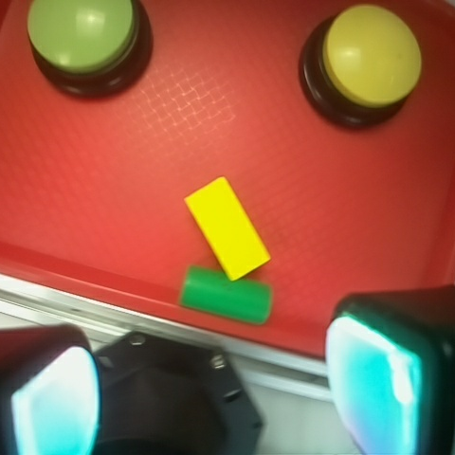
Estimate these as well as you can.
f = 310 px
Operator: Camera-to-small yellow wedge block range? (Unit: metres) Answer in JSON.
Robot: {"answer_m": 0.206}
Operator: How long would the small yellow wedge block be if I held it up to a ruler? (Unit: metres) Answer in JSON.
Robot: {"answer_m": 0.063}
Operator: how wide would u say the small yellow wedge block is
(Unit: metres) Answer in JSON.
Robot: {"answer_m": 0.031}
